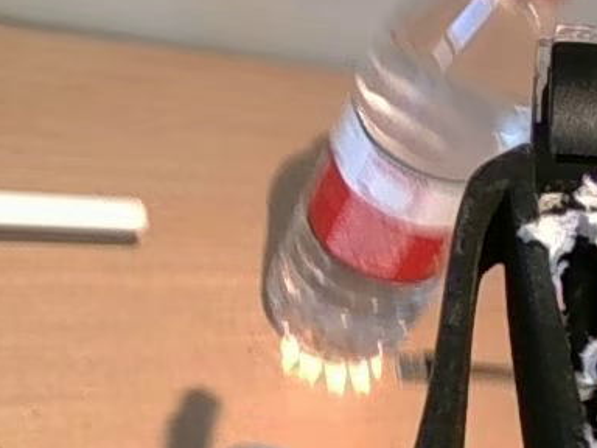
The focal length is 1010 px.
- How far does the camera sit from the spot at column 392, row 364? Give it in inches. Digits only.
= 16.8
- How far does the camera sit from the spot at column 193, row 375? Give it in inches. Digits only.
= 16.0
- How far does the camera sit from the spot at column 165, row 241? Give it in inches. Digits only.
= 17.6
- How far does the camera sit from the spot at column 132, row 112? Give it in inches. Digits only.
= 19.5
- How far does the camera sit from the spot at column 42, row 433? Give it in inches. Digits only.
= 14.9
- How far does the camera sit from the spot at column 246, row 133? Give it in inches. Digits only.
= 19.8
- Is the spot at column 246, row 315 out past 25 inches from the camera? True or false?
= false
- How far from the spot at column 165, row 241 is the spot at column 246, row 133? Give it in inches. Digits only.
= 3.3
